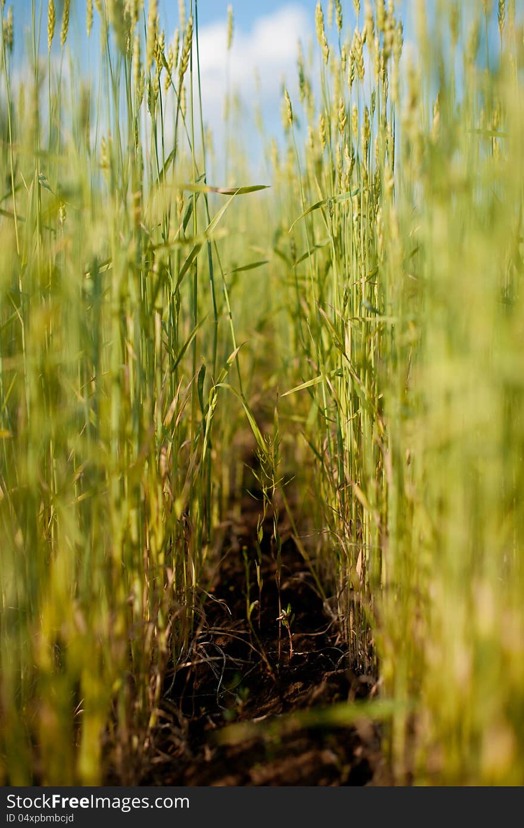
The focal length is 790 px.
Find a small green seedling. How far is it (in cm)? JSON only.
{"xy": [287, 623], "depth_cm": 96.9}
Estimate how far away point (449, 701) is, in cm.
62.5
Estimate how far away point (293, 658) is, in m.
0.98
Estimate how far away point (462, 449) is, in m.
0.63
